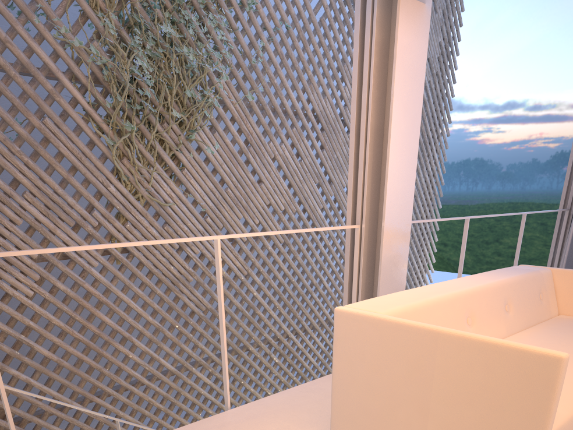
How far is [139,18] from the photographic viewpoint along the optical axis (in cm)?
274

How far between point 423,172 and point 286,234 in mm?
2067

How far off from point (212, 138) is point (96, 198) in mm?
810

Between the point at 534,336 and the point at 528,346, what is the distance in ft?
2.04

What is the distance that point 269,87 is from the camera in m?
3.51

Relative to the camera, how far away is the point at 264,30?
3.53m

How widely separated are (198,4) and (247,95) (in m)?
0.47

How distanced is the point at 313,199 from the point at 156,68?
4.82 ft

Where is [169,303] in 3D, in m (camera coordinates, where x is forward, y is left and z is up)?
(2.87, 0.69, -0.50)

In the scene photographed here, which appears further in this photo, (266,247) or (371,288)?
(266,247)

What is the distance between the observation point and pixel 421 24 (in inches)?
65.6

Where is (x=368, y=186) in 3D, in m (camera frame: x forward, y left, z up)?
(1.68, -0.26, 0.08)

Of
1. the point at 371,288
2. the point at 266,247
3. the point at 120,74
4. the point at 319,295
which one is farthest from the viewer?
the point at 319,295

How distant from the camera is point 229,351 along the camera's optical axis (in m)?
3.42

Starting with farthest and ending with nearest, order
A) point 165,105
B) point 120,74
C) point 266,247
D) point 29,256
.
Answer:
1. point 266,247
2. point 165,105
3. point 120,74
4. point 29,256

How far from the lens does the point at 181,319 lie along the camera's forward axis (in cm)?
452

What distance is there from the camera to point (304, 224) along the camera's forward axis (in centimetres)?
383

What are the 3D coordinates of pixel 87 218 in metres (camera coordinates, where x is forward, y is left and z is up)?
(2.53, 0.98, -0.02)

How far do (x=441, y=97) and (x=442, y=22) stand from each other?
0.61 meters

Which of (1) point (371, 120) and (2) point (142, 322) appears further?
(2) point (142, 322)

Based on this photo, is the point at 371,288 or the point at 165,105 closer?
the point at 371,288

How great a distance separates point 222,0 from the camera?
321 centimetres

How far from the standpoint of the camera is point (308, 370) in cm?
391
